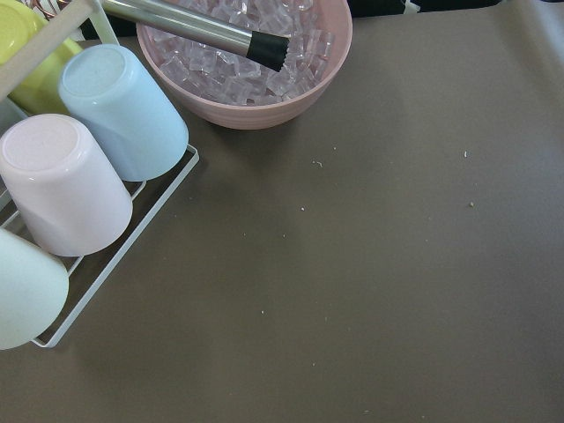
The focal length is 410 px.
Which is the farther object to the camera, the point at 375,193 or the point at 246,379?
the point at 375,193

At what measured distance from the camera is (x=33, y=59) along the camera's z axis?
267 mm

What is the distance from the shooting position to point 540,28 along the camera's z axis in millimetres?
527

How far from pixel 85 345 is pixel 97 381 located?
0.107 ft

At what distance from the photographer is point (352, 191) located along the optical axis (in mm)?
431

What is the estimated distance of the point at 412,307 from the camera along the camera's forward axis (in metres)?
0.394

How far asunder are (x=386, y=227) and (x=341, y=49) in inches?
7.04

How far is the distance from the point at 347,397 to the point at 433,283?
0.137 meters

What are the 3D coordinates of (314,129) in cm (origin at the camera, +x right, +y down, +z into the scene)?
(3.5, -9.3, 45.4)

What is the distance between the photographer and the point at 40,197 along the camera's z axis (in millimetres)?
255

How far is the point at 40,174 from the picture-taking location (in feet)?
0.804

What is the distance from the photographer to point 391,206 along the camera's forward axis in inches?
16.87

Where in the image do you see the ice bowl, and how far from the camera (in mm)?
[256,62], 387 mm

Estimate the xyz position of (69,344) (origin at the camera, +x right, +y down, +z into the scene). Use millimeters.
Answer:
(-189, 115, 363)

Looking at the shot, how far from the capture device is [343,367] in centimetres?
37.1

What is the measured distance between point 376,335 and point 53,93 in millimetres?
339

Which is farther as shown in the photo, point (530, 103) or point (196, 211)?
point (530, 103)

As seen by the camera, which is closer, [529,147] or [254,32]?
[254,32]
